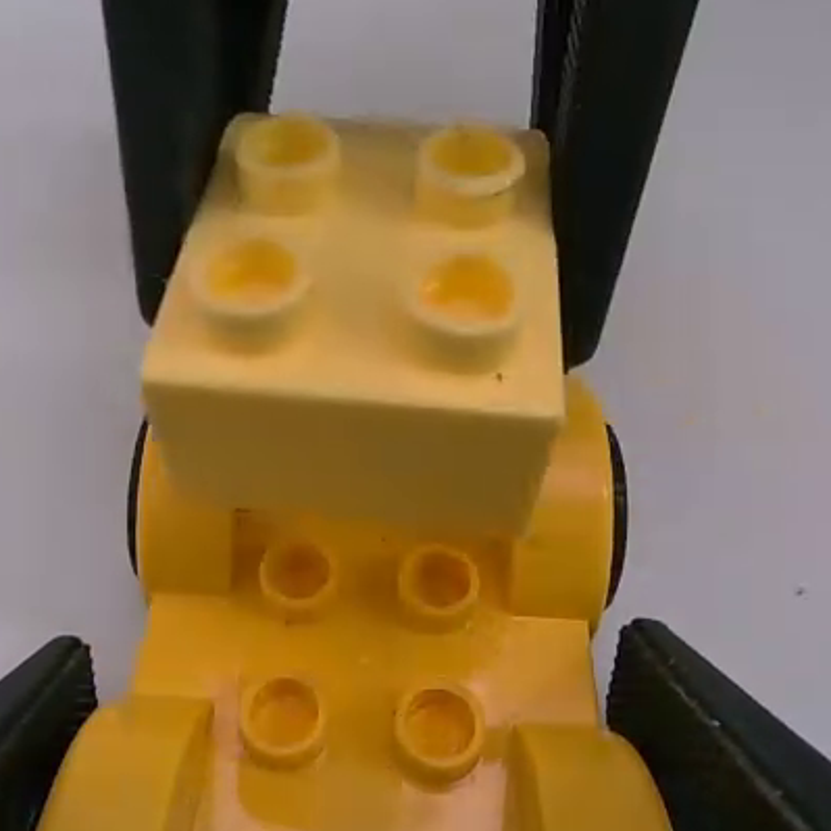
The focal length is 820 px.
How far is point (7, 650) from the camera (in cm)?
11.3
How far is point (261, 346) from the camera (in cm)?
6.9
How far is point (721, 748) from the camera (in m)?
0.066
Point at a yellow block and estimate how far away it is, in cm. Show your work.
Position in the image: (353, 355)
Opposite edges: (162, 303), (559, 336)
Apparent size = √((559 - 162)² + (336 - 303)²) = 398 px
Actual size ≈ 3.5 cm
Depth = focal length × actual size / apparent size = 820 × 3.5 / 398 = 7.2 cm
